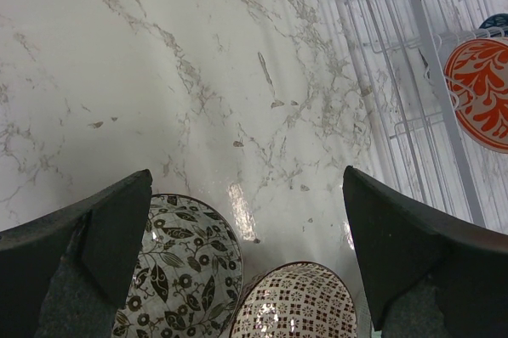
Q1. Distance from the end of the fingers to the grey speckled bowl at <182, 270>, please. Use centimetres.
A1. 16.4 cm.

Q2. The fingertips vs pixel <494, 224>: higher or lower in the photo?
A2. Higher.

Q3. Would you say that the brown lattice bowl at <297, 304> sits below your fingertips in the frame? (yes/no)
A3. Yes.

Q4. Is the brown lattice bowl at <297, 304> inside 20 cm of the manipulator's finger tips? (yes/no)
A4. Yes.

